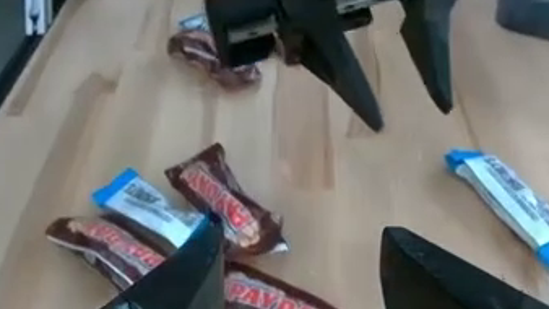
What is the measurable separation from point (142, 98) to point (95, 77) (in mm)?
61

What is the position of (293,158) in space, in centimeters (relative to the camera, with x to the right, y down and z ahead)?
(1.3, 0.3, 37.3)

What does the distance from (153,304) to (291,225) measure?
0.261m

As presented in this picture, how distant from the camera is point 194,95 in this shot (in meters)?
0.434

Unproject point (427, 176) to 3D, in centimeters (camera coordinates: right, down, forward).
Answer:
(10.1, 1.5, 35.1)

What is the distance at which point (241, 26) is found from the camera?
302 mm

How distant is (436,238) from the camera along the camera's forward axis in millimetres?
315

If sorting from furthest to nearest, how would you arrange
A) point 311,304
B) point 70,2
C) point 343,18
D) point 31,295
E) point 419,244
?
point 70,2 → point 343,18 → point 31,295 → point 311,304 → point 419,244

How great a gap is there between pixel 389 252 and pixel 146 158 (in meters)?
0.305

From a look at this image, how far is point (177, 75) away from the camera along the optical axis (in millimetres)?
455

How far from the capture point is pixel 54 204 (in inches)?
13.99

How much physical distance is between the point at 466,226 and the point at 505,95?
137mm

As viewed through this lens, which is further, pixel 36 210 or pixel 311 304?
pixel 36 210

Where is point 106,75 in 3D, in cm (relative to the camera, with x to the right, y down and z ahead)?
(-14.8, -6.9, 46.5)

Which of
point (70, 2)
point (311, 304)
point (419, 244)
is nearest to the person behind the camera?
point (419, 244)

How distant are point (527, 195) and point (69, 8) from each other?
47.8 cm

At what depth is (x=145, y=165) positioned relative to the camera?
0.378 meters

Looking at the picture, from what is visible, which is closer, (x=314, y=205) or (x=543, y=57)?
(x=314, y=205)

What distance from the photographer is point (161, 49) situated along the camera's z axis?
48.8 centimetres

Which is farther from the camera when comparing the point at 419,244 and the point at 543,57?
the point at 543,57

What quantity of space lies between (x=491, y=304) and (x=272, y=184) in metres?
0.286

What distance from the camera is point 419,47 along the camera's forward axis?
31.3cm

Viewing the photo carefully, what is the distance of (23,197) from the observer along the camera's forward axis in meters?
0.362
